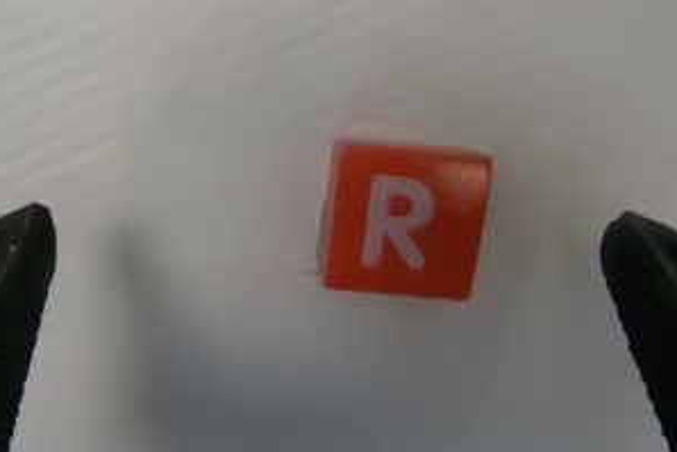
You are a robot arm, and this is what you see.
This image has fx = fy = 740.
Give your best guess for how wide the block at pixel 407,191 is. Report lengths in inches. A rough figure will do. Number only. 1
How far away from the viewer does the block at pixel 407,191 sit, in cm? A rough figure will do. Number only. 14
